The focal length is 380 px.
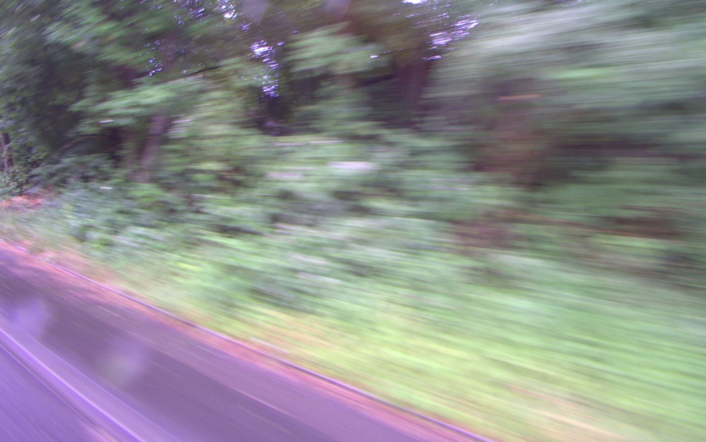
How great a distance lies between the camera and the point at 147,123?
7.29 meters

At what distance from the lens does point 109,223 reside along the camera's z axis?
700cm

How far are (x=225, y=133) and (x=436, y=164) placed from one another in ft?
10.4

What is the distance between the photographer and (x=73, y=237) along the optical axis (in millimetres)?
7548

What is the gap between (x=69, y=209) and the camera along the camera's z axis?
26.1 ft

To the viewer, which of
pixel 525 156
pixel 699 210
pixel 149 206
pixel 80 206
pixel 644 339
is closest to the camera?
pixel 644 339

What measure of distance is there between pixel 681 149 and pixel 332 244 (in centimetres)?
380

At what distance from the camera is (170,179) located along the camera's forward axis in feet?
23.0

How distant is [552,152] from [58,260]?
8123 millimetres

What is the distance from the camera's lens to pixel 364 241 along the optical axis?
15.9 feet

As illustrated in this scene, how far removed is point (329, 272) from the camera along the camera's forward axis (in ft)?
14.0

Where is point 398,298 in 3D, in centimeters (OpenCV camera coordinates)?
(62, 102, 516)

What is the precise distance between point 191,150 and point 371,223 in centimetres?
322

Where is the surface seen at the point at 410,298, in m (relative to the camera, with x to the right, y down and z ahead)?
(0.70, 0.92, 4.65)

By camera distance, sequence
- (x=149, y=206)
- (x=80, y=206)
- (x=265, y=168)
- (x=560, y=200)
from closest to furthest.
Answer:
(x=560, y=200) → (x=265, y=168) → (x=149, y=206) → (x=80, y=206)

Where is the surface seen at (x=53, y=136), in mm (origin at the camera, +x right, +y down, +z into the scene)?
(-7968, -2166, 10086)

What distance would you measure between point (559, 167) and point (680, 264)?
1.85 metres

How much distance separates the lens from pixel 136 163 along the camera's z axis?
27.6 ft

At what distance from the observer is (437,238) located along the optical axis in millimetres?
4965

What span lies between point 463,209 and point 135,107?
531cm

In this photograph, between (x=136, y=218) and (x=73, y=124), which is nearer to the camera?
(x=136, y=218)

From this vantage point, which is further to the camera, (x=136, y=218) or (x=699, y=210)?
(x=136, y=218)

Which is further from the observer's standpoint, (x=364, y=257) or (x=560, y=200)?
(x=560, y=200)
